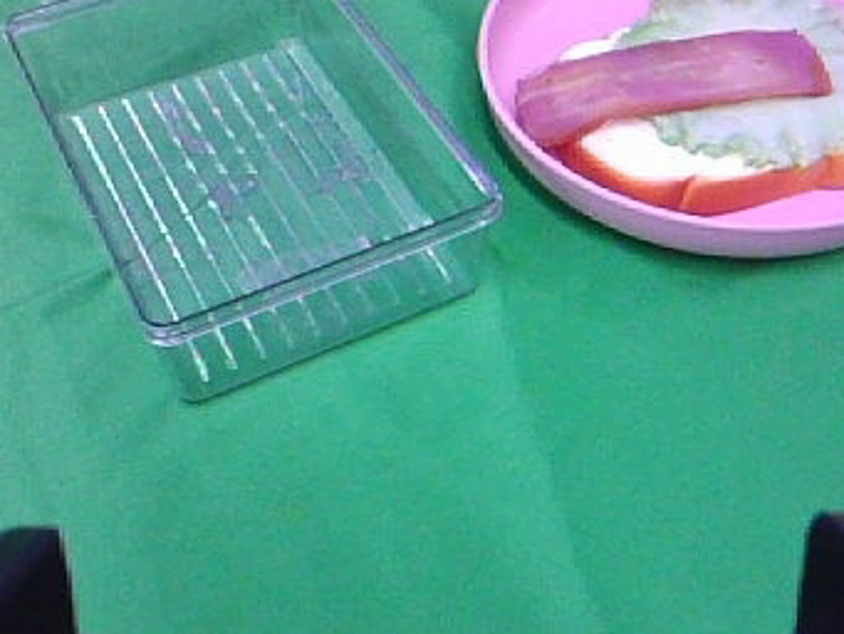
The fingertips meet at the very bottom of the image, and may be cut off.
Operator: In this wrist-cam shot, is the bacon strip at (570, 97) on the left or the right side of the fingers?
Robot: right
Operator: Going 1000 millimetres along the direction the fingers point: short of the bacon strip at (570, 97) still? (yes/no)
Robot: no
